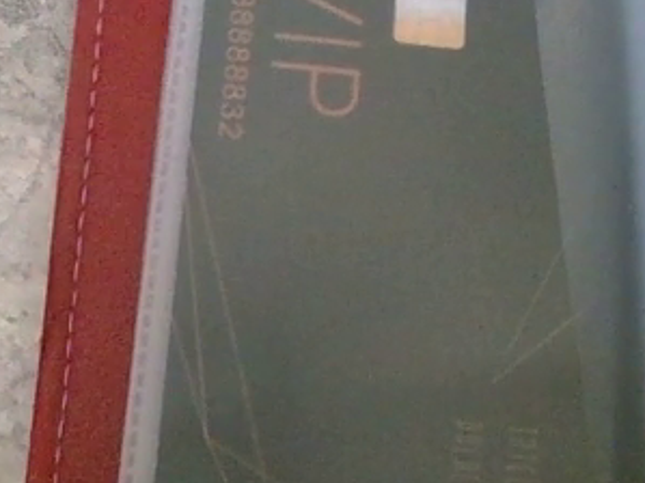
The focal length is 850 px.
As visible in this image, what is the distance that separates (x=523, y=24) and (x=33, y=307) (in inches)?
2.65

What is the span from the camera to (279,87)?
0.10m

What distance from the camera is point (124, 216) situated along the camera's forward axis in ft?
0.32

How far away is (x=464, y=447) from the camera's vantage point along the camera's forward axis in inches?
3.56

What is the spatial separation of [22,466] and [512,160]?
0.07 meters

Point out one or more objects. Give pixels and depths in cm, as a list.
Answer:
- dark VIP credit card (380, 343): 9.2 cm

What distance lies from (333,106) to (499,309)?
0.096ft

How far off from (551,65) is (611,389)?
0.120 feet

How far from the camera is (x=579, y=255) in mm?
94

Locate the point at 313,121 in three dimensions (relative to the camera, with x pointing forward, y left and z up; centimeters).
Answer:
(9.6, 0.1, 1.4)

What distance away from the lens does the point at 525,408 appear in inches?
3.60

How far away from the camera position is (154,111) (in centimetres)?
9.9

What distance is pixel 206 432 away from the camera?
0.09 meters

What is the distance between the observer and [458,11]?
0.327ft

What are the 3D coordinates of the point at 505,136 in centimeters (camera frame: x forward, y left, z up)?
(9.6, -2.1, 1.2)
